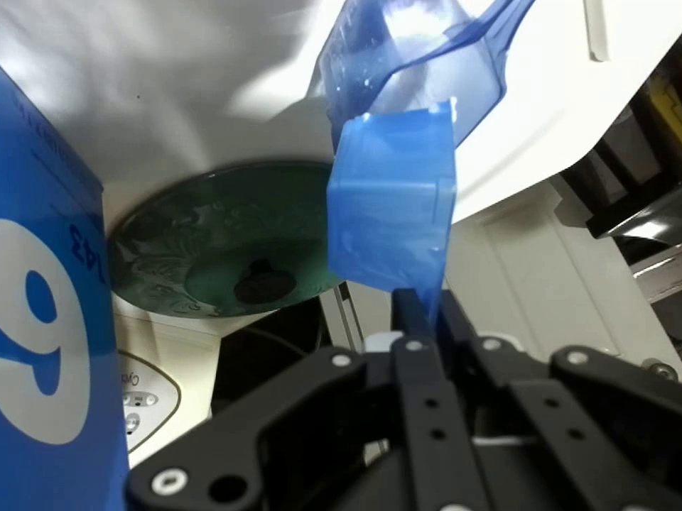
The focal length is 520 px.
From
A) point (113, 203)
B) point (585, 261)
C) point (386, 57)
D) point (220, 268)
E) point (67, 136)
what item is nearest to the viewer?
point (386, 57)

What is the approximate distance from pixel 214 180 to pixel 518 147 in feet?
0.798

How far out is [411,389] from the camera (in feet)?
0.332

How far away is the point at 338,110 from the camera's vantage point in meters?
0.242

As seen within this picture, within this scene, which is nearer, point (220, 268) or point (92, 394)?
point (92, 394)

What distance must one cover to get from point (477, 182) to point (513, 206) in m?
1.150

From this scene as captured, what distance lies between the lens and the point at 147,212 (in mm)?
346

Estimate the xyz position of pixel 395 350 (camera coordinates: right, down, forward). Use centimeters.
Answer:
(1.3, 2.3, 12.6)

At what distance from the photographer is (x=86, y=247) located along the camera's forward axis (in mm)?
265

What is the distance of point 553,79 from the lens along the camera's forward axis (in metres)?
0.373

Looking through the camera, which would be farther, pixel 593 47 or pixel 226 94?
pixel 593 47

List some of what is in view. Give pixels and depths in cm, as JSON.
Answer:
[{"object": "cup", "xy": [393, 195], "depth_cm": 15.9}]

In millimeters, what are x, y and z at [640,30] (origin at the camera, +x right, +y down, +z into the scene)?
(218, -165, 387)

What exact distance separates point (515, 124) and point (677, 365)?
1.188 meters

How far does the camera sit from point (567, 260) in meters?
1.437

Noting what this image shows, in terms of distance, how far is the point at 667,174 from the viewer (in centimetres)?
124.0

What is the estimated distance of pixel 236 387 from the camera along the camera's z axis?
317.5cm

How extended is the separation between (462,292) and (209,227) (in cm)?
125.0
